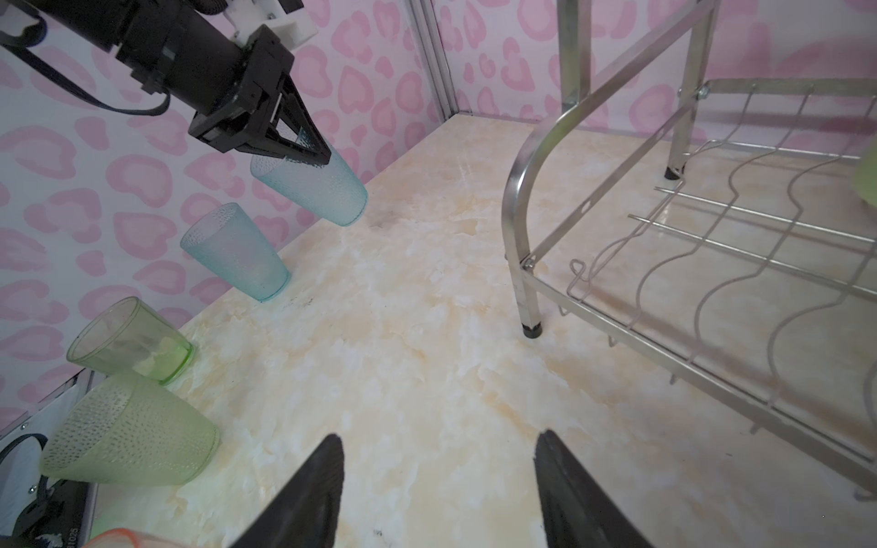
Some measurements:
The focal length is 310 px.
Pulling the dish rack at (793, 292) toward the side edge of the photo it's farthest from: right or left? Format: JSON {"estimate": "left"}
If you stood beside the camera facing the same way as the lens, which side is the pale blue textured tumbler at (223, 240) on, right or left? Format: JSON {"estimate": "left"}
